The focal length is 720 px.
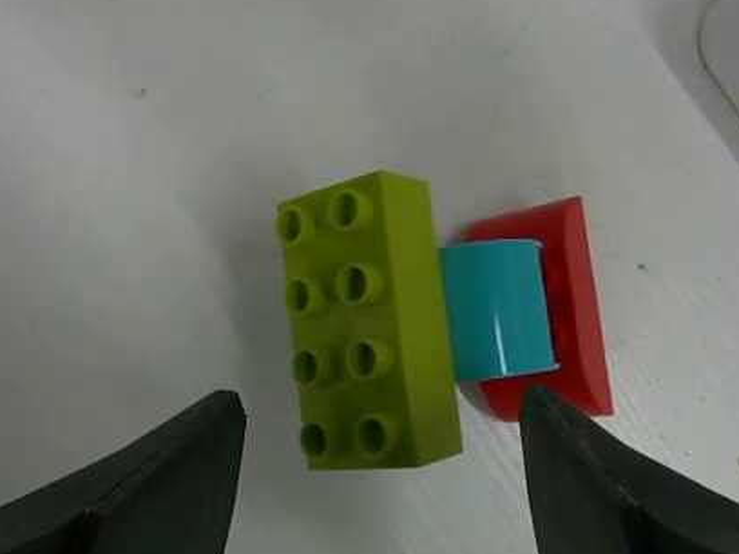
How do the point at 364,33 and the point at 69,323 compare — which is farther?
the point at 364,33

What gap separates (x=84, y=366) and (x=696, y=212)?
0.638ft

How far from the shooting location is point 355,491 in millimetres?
207

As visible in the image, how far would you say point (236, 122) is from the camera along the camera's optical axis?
8.62 inches

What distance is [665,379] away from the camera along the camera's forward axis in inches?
8.67

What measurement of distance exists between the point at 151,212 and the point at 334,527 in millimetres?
106

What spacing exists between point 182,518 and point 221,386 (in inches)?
3.90

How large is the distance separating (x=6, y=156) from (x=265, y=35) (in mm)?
83

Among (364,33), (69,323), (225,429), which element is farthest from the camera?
(364,33)

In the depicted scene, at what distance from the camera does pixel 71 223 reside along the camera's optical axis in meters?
0.211

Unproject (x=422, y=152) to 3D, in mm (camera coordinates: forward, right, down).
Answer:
(223, 17, -38)

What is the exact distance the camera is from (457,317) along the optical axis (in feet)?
0.536

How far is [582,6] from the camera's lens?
235 mm

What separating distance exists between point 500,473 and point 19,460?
137 mm

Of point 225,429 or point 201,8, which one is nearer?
point 225,429

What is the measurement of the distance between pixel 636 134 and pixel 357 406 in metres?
0.139

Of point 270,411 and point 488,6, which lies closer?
point 270,411

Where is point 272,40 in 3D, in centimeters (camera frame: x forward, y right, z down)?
(22.4, -2.9, -7.2)

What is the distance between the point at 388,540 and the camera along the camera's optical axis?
0.674ft

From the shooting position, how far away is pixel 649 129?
0.231 m

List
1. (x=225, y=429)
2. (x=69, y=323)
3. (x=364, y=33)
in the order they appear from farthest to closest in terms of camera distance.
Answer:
1. (x=364, y=33)
2. (x=69, y=323)
3. (x=225, y=429)

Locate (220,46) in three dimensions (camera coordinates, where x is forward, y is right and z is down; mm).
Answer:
(222, -45, -70)

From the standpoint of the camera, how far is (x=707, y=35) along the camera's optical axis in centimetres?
23.0
